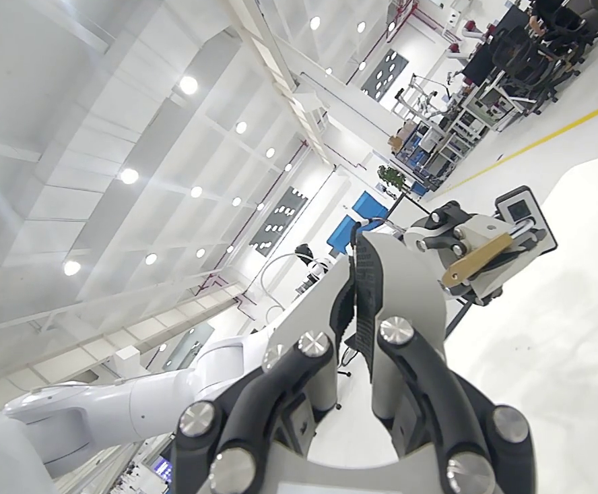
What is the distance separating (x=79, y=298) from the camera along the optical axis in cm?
446.4

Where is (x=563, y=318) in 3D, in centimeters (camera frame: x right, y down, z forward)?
(31.6, 8.5, 34.4)

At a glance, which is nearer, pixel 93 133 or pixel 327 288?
pixel 327 288

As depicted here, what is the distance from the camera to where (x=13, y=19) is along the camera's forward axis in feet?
7.805

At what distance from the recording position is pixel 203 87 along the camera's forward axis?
3958 mm

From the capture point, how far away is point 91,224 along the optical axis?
3.950 metres

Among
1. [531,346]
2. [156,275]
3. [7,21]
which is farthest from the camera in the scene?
[156,275]

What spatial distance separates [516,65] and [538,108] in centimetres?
63.5

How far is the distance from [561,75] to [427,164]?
7.648 ft

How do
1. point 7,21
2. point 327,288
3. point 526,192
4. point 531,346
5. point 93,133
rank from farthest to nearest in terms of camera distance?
point 93,133
point 7,21
point 531,346
point 526,192
point 327,288

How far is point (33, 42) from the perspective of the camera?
2577 millimetres

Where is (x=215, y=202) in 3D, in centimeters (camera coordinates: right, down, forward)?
(-139.6, -75.2, 568.3)

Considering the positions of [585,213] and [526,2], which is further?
[526,2]

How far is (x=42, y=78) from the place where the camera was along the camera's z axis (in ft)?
9.158

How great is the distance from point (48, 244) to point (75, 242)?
286 mm

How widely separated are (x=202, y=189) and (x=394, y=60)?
4331mm

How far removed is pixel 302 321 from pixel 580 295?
41.3 cm

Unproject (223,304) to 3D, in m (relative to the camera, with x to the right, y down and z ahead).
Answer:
(-1.449, 1.113, 6.455)

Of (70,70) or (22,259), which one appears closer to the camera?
(70,70)

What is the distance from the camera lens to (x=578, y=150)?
2094 mm

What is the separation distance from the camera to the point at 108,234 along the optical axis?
4216 mm

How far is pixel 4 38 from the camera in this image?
94.89 inches

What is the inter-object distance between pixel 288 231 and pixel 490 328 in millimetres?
6074
